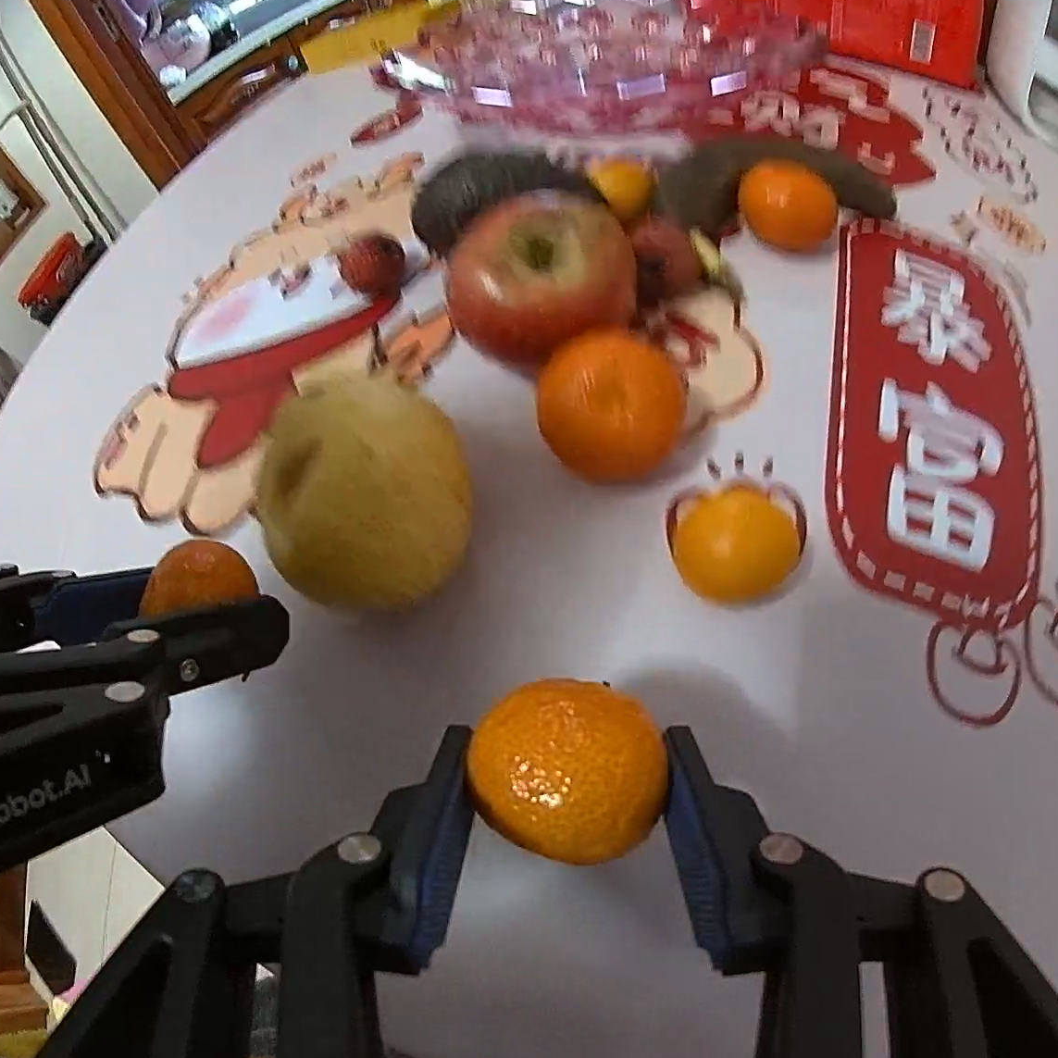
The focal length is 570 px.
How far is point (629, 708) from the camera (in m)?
0.109
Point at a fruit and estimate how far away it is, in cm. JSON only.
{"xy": [567, 760], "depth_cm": 9.7}
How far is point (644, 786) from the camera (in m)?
0.099
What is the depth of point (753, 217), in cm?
19.5
